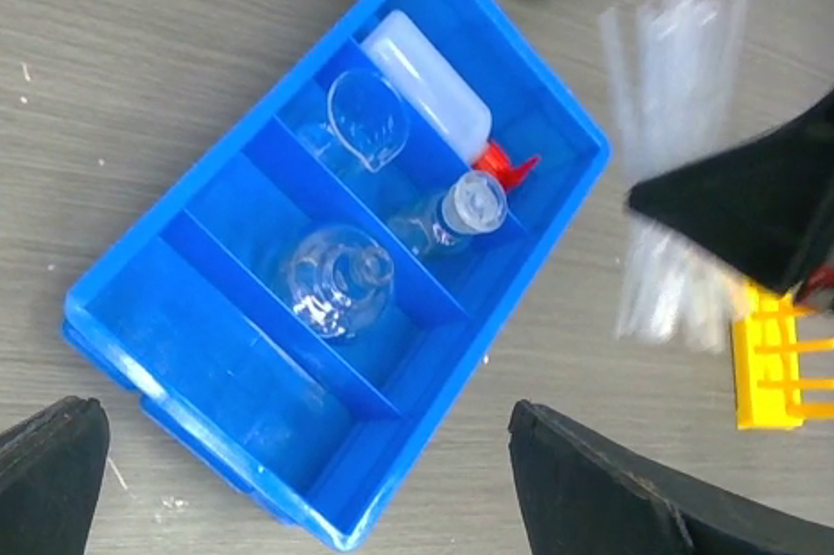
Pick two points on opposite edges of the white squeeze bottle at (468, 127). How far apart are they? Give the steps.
Real size: about 14.6 cm
Edges: (379, 26), (517, 183)
Size in the image = sqrt((517 - 379)^2 + (183 - 26)^2) = 209 px
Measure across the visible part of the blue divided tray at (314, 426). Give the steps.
Real size: about 19.5 cm
Edges: (238, 123), (477, 363)
Size in the image = sqrt((477 - 238)^2 + (363 - 123)^2) = 339 px
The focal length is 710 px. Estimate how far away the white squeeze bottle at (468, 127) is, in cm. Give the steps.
Distance = focal length * real size / size in the image = 710 * 14.6 / 209 = 49.6 cm
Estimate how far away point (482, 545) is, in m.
0.509
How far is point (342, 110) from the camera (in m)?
0.439
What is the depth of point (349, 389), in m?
0.437
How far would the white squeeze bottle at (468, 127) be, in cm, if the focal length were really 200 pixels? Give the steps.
Distance = focal length * real size / size in the image = 200 * 14.6 / 209 = 14.0 cm
